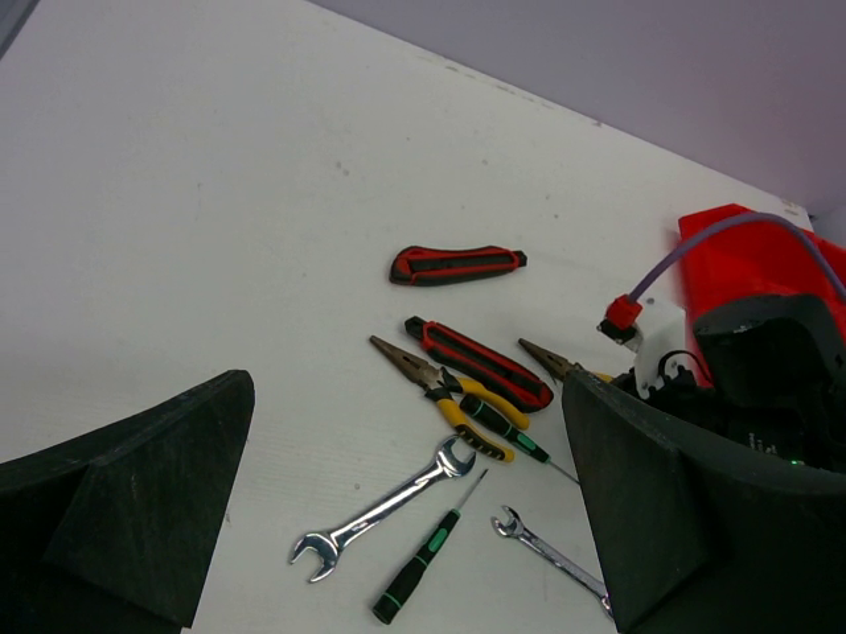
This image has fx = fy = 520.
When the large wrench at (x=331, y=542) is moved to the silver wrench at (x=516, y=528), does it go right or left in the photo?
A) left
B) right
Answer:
B
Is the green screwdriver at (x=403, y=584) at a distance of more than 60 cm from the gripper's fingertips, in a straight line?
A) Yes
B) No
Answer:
B
